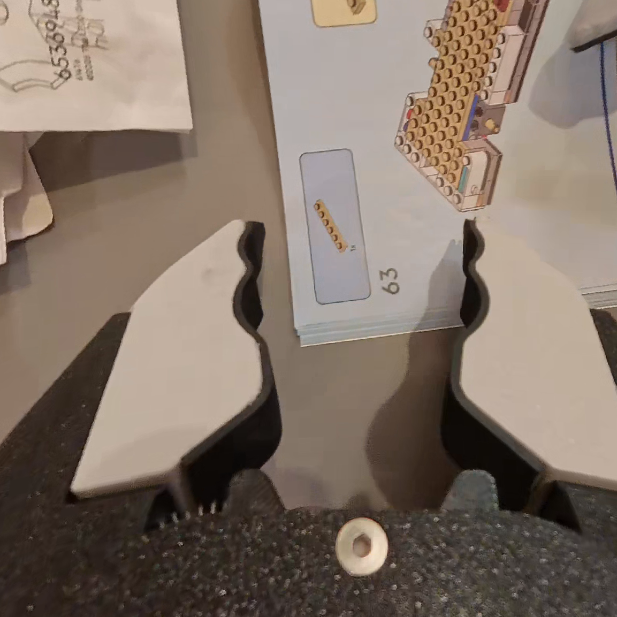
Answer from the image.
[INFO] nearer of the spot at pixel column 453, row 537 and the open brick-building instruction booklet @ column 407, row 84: spot at pixel column 453, row 537
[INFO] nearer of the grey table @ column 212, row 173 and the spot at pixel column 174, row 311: spot at pixel column 174, row 311
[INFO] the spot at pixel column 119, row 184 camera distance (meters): 0.162
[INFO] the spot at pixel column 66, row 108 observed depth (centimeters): 13.8
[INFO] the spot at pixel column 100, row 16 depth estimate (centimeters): 13.5
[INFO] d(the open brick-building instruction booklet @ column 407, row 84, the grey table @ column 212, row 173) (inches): 3.1
